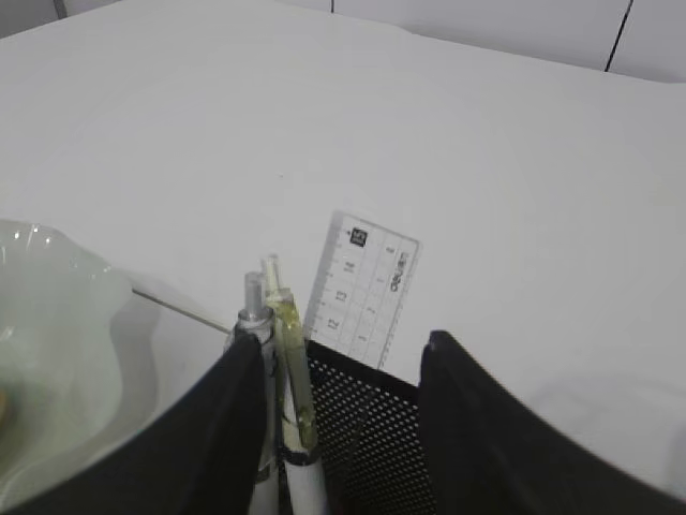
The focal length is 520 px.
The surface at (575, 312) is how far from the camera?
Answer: about 339 millimetres
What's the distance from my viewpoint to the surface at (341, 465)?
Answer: about 207 millimetres
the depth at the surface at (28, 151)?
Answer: about 465 millimetres
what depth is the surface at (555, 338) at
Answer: about 321 millimetres
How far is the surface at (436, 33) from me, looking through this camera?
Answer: about 754 millimetres
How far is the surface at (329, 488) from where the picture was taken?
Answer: about 223 millimetres
